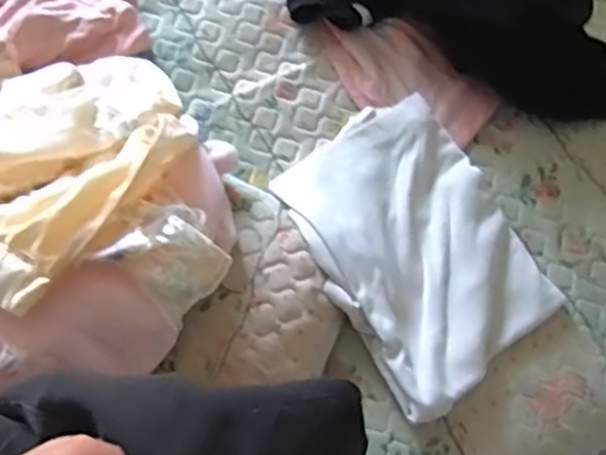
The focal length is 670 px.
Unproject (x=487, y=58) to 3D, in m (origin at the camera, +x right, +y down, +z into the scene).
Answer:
(0.239, -0.219, 0.872)

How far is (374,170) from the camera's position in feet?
2.649

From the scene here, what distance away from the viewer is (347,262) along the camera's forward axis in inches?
29.36

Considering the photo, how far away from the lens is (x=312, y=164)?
809 mm

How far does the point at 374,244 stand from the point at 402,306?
0.078 m

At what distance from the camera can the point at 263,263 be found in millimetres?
714

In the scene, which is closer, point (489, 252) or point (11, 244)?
point (11, 244)

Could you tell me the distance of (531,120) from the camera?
880mm

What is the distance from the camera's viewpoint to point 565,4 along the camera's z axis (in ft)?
2.775

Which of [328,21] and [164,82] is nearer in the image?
[164,82]

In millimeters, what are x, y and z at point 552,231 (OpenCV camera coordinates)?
(308, 4, 834)

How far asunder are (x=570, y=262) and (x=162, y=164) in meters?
0.498

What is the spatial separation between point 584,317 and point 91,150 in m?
0.596

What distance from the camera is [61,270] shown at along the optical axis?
22.64 inches

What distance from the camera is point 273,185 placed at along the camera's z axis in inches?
31.53

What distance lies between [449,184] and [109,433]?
0.556 meters

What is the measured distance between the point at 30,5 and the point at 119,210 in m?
0.372

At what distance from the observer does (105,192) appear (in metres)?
0.601

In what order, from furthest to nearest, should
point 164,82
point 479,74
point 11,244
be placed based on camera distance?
point 479,74 > point 164,82 > point 11,244

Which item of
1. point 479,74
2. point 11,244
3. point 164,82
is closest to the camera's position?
point 11,244

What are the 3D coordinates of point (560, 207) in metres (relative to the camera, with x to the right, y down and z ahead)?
(0.321, -0.025, 0.842)

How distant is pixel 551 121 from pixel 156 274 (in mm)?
563

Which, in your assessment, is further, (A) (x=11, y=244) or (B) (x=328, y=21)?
(B) (x=328, y=21)
